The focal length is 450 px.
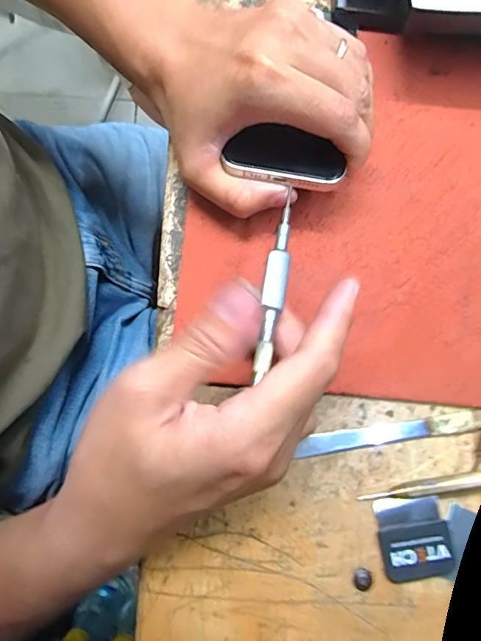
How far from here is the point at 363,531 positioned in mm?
241

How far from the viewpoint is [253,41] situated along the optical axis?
214 mm

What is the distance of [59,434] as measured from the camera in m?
0.383

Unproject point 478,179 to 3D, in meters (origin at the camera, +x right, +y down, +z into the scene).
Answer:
(0.155, -0.092, 0.290)

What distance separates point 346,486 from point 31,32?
131.5 centimetres

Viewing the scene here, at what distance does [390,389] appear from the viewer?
0.255 m

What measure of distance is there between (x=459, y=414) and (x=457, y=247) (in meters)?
0.103

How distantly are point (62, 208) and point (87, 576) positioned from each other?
0.303 metres

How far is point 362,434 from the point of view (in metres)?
0.253

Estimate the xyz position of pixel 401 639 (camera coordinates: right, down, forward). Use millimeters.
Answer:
(83, 164, 229)

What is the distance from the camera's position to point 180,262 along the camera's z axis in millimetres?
271

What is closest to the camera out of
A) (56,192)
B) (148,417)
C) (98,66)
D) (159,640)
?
(148,417)

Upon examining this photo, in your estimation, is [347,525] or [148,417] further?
[347,525]

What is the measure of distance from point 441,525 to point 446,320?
115 millimetres

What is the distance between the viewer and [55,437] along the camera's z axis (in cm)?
38.1

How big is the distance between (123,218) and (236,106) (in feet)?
0.856

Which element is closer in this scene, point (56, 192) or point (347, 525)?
point (347, 525)

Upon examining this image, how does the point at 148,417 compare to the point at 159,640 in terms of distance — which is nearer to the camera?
the point at 148,417

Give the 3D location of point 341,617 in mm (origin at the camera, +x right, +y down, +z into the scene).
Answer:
(52, 154, 230)

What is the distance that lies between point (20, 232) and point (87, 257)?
6.5cm

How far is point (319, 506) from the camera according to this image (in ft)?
0.798

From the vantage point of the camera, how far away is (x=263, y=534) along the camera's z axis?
239 millimetres

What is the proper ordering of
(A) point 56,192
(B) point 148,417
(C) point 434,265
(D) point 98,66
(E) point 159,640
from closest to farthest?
(B) point 148,417
(E) point 159,640
(C) point 434,265
(A) point 56,192
(D) point 98,66
